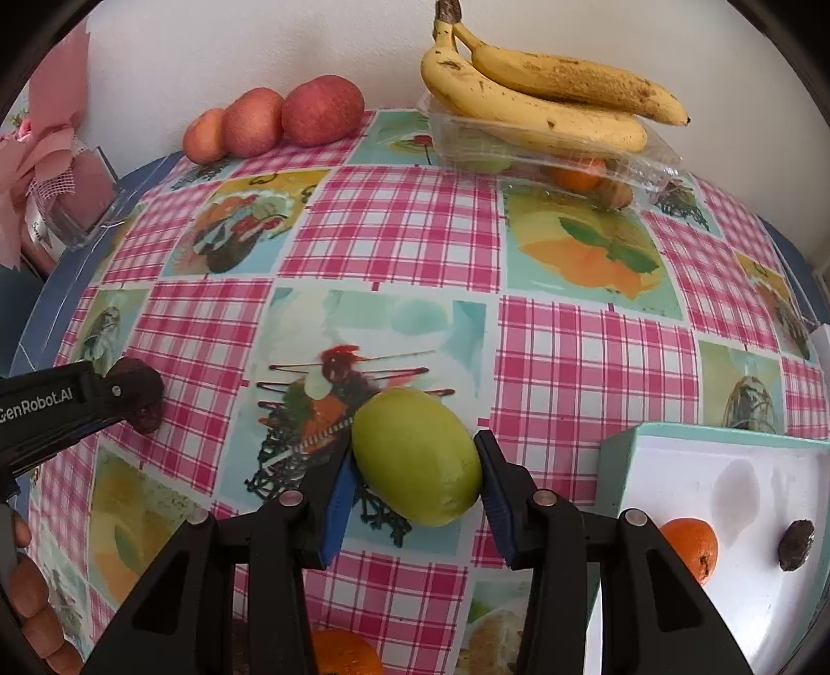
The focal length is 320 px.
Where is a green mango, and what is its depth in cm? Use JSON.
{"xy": [418, 457], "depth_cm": 9.2}
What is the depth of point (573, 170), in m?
0.15
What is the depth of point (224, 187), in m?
0.22
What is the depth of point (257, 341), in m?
0.15
